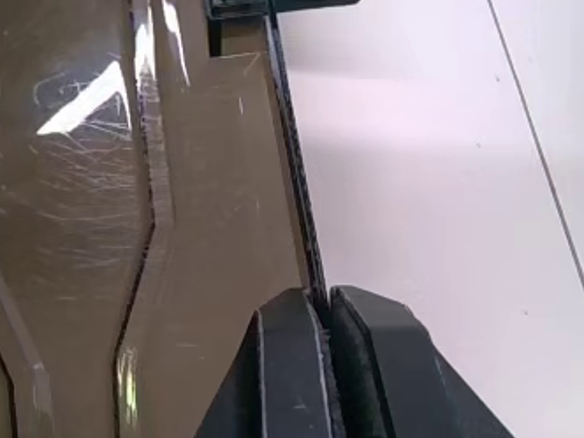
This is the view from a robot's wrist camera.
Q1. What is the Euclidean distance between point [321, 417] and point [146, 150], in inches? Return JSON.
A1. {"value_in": 3}

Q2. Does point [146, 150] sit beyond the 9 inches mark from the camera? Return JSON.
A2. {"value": false}

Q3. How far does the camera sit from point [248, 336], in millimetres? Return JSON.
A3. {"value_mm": 82}

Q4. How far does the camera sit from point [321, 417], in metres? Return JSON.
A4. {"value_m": 0.07}

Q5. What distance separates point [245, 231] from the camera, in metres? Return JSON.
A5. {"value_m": 0.13}

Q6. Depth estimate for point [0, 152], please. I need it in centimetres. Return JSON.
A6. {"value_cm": 13}

